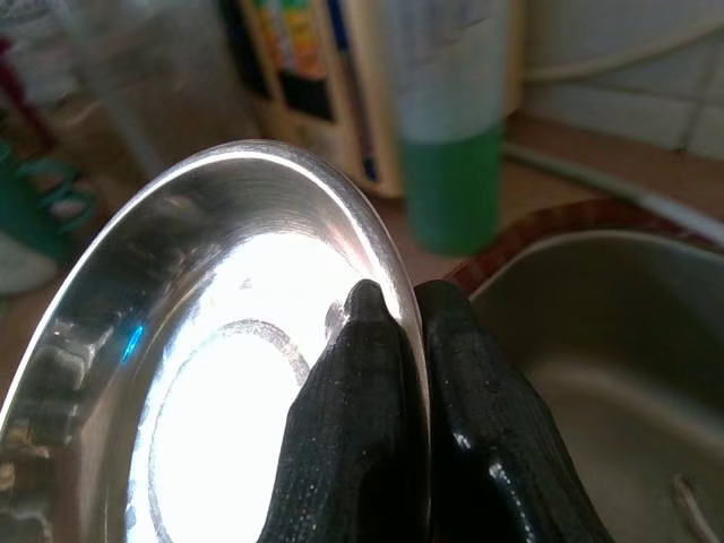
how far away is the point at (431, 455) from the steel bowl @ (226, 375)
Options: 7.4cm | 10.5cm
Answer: 10.5cm
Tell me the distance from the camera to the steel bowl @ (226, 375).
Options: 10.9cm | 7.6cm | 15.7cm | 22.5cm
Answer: 15.7cm
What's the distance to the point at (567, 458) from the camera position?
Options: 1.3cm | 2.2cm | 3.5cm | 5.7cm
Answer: 5.7cm
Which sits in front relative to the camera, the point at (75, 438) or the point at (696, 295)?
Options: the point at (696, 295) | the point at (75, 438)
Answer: the point at (75, 438)
